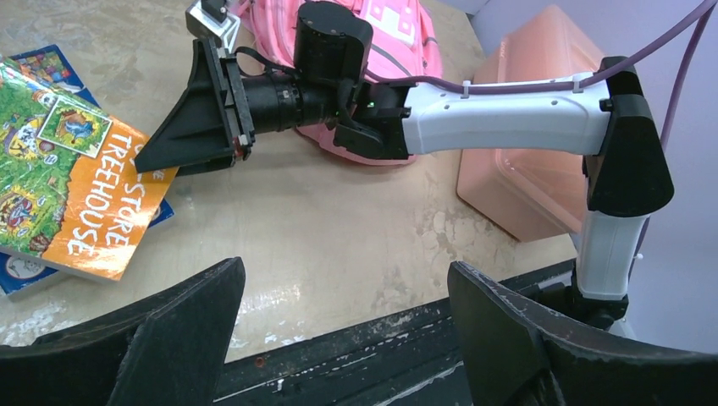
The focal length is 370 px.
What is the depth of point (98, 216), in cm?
29.0
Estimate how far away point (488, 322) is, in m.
0.10
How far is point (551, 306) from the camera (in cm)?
58.4
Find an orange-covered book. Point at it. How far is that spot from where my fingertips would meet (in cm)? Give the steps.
Where the fingertips would meet: pixel (345, 265), depth ≈ 14.8 cm
Orange-covered book: pixel (78, 199), depth ≈ 28.4 cm
Ahead = object depth - fingertip depth = 28.4 - 14.8 = 13.6 cm
Right of the fingertips ≈ -21.7 cm
Down from the fingertips ≈ -2.9 cm
Distance = sqrt(ahead^2 + right^2 + down^2) = sqrt(13.6^2 + (-21.7)^2 + (-2.9)^2) = 25.8 cm
